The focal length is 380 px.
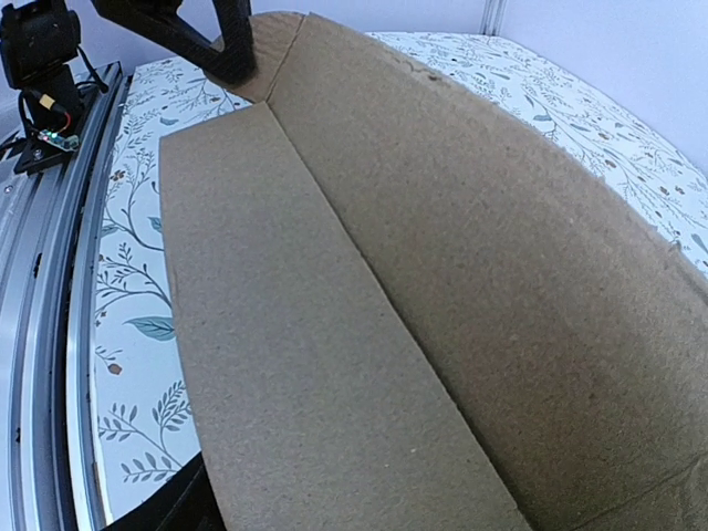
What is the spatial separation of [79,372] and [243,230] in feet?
0.554

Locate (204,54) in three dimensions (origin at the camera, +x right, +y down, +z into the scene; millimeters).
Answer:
(-65, -89, 136)

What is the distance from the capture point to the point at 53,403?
15.7 cm

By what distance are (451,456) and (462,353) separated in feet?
0.067

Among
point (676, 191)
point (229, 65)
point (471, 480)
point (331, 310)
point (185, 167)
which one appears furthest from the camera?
point (676, 191)

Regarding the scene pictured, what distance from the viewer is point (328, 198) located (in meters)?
0.105

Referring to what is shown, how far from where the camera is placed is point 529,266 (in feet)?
0.199

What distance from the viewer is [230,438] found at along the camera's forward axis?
61 millimetres

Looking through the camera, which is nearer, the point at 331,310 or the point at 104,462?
the point at 331,310

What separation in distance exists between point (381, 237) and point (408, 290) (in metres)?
0.015

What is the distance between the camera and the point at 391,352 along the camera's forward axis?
0.073 meters

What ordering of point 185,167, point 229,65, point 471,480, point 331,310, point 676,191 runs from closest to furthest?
point 471,480 < point 331,310 < point 185,167 < point 229,65 < point 676,191

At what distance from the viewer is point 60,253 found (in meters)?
0.217

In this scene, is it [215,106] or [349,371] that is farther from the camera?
[215,106]

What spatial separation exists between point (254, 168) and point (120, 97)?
44.3 cm

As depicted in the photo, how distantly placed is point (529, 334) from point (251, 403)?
52 millimetres

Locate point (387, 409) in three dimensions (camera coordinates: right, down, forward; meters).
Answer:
(0.006, 0.027, 0.065)

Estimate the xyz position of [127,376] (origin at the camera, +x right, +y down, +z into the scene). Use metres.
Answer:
(-0.115, 0.057, 0.161)

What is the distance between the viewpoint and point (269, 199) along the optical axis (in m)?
0.105

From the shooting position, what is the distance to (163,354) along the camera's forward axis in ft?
0.563

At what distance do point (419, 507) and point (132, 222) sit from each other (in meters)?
0.253

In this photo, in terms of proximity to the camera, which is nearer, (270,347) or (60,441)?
(270,347)

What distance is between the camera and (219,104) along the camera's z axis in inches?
13.85
